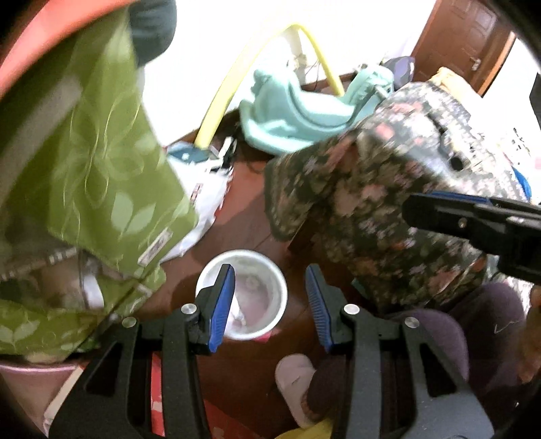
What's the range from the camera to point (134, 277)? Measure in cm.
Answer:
23.2 centimeters
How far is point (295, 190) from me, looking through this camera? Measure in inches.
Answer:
13.0 inches
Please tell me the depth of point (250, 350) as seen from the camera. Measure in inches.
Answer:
19.6 inches
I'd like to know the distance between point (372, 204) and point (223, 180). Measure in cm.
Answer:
42.4 centimeters
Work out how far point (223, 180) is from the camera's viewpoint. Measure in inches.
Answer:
22.8 inches
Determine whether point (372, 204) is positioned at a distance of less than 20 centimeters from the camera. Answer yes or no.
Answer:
no
